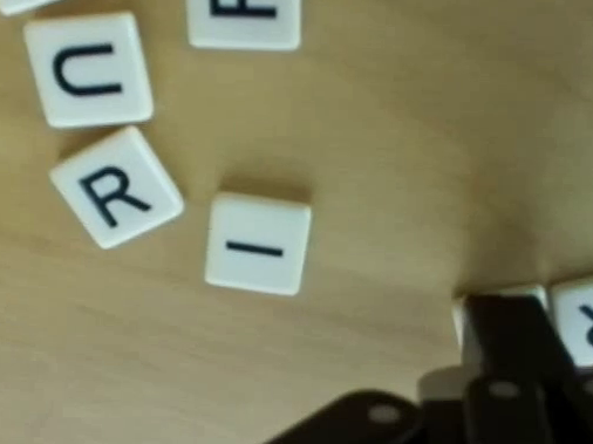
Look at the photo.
Set the gripper width for the handiest letter block near (90, 73): how wide is it, in centimeters?
=> 1.9
From the camera, how far is the handiest letter block near (90, 73), in centimeters?
=> 14.8
How far would I have to move to get from the handiest letter block near (90, 73) to the tile near (116, 186) in a straight line, in centimeters?
=> 2.2
